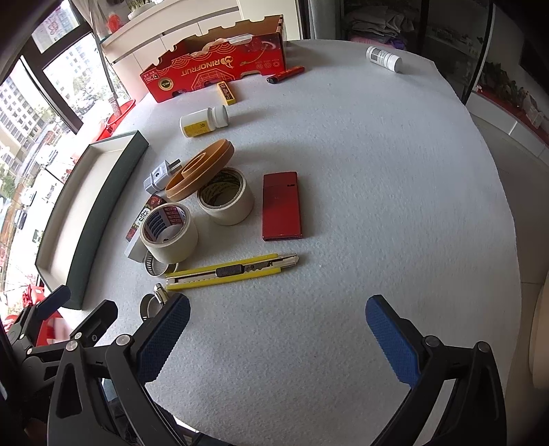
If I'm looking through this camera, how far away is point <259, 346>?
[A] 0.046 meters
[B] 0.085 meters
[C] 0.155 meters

[C] 0.155 meters

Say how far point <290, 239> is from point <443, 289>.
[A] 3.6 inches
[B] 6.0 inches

[B] 6.0 inches

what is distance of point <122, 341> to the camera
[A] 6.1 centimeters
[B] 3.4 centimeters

[A] 6.1 centimeters

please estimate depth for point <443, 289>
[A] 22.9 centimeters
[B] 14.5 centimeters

[B] 14.5 centimeters

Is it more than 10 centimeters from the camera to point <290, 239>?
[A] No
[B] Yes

[B] Yes

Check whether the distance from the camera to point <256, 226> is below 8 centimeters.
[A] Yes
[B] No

[B] No

